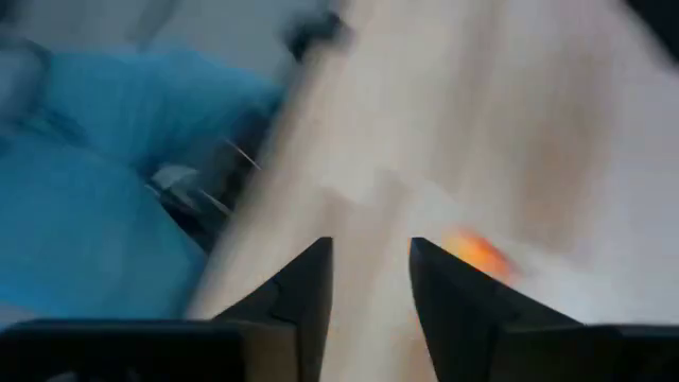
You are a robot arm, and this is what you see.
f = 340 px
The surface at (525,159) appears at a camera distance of 240 mm.
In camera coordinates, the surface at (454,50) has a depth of 284 mm.
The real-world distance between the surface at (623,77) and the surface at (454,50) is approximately 121 mm.
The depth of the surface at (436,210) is 240 mm.
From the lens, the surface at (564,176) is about 231 mm away.
